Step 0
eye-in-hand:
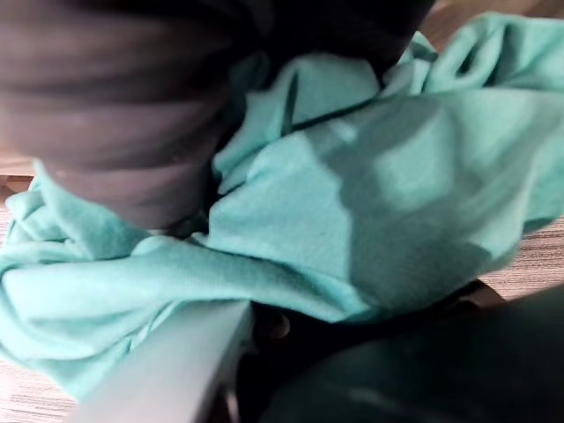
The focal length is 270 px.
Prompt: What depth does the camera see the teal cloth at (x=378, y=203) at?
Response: about 7.6 cm

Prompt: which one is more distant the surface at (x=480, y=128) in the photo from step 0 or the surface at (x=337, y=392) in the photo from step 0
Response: the surface at (x=480, y=128) in the photo from step 0

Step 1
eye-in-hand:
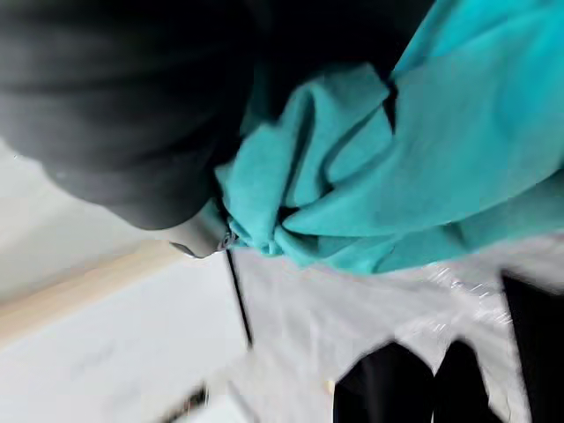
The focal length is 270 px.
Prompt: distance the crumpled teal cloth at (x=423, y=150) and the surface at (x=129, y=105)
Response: about 8.1 cm

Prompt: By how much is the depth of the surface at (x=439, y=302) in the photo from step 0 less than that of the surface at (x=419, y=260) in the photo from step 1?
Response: 2.7 cm

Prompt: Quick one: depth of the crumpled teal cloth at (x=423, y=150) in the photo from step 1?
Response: about 7.6 cm

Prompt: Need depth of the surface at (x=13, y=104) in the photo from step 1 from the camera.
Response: about 6.5 cm

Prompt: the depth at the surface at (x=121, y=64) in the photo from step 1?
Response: about 6.2 cm

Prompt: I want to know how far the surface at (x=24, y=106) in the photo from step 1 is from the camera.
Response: about 6.5 cm

